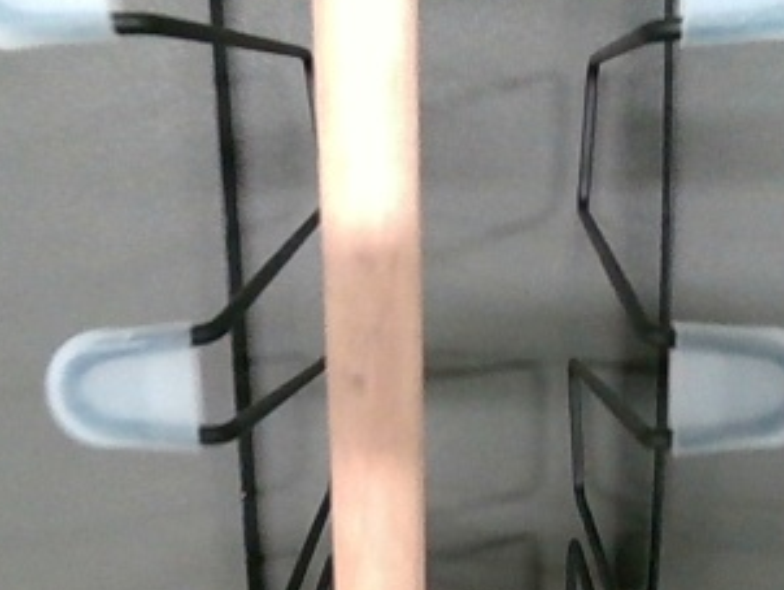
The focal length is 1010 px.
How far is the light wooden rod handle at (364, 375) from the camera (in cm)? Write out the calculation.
Actual size ≈ 1.3 cm
Edge pixels: (329, 377), (422, 374)
Size in the image = √((422 − 329)² + (377 − 374)²) = 93 px
Distance = focal length × actual size / size in the image = 1010 × 1.3 / 93 = 14.1 cm
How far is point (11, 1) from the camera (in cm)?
14.1
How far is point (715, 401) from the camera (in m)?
0.162
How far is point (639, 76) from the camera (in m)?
0.291
